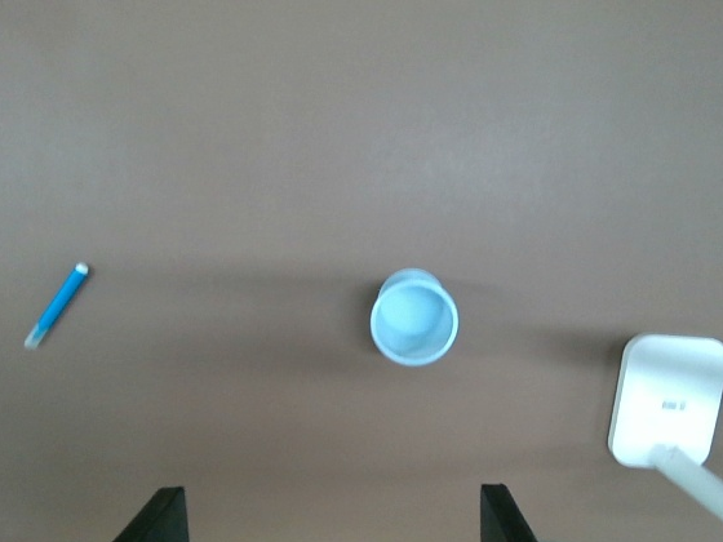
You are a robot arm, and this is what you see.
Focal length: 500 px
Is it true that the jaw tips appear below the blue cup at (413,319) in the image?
Yes.
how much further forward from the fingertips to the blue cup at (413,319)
43.2 cm.
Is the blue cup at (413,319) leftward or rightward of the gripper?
Right.
